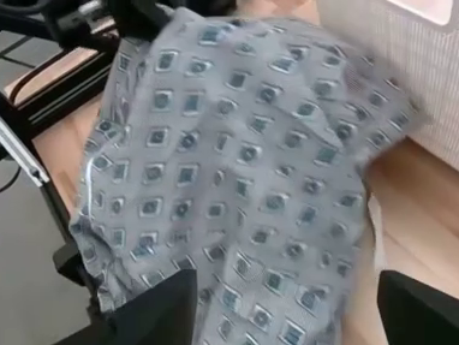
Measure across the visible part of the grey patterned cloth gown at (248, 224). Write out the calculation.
Actual span ≈ 27.1 cm
Edges: (80, 182), (357, 251)
Span in pixels = sqrt((357 - 80)^2 + (251 - 182)^2) = 285 px
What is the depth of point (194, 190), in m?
0.351
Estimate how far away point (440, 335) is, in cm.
7.6
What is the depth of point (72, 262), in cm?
47.8
